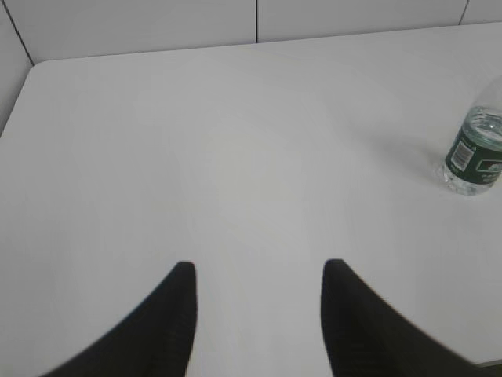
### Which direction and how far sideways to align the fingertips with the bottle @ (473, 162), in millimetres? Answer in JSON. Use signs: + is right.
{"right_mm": 240}

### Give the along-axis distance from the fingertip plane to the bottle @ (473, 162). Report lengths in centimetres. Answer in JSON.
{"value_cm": 30.7}

